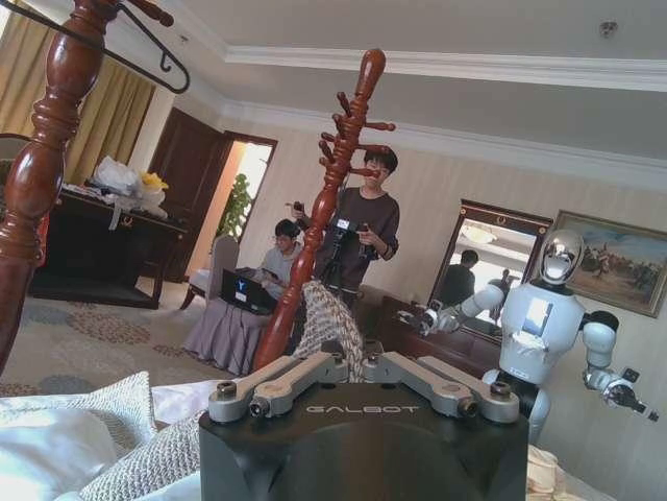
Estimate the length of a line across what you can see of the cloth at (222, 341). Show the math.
Real size ≈ 40.5 cm
Edges: (215, 361), (235, 307)
Size in the image = sqrt((235 - 215)^2 + (361 - 307)^2) = 58 px
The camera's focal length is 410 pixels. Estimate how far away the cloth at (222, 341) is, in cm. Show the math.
Distance = focal length * real size / size in the image = 410 * 40.5 / 58 = 286.3 cm
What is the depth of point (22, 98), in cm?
425.3
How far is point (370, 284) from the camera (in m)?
3.946
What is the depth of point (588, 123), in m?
2.825
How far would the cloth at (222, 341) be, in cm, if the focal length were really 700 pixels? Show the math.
Distance = focal length * real size / size in the image = 700 * 40.5 / 58 = 488.8 cm
